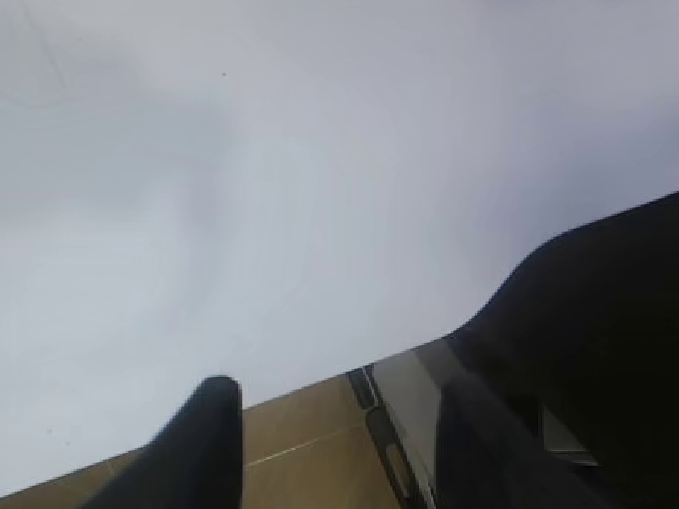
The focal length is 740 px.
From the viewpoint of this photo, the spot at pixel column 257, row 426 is 48.1 inches away.
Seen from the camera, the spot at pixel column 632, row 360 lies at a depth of 20.4 inches.
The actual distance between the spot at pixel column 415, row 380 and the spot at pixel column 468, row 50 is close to 23.9 inches.
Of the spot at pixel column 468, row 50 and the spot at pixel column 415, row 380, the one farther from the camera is the spot at pixel column 415, row 380.
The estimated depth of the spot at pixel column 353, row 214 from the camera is 11.5 inches.
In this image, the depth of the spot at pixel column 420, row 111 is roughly 11.3 inches.
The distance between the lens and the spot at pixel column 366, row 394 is 43.6 inches.
